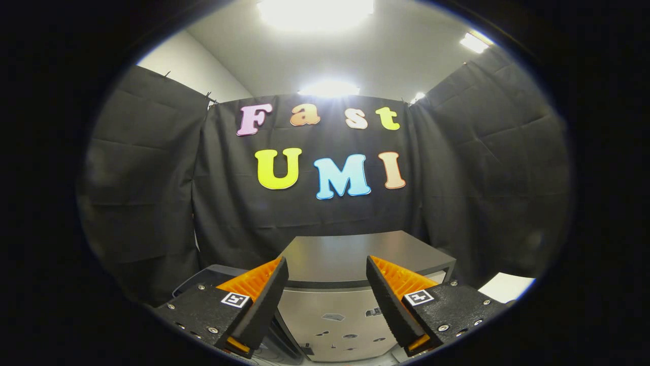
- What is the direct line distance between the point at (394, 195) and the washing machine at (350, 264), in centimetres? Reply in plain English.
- Taking depth into account, the point at (394, 195) and the washing machine at (350, 264) are 84 centimeters apart.
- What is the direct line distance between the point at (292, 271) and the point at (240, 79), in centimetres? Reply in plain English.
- Taking depth into account, the point at (292, 271) and the point at (240, 79) are 310 centimeters apart.
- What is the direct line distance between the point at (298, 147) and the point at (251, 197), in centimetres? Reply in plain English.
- Taking depth into account, the point at (298, 147) and the point at (251, 197) are 51 centimeters apart.
